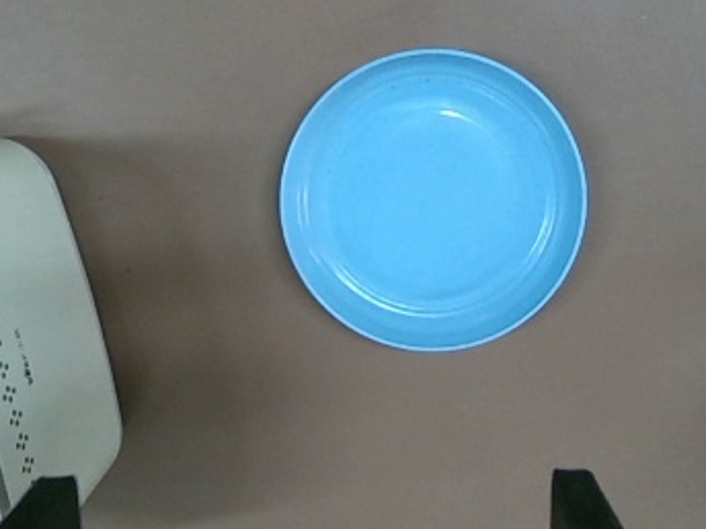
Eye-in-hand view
[request] Which way is the blue plate @ (436, 191) from the gripper, left or right?
[reply] right
[request] in gripper frame, up/down to the blue plate @ (436, 191)?
[reply] up by 0.028m
[request] How far in front of the tool tip does the blue plate @ (436, 191) sit along the approach axis, ignoring sideways offset?
[reply] 0.371m
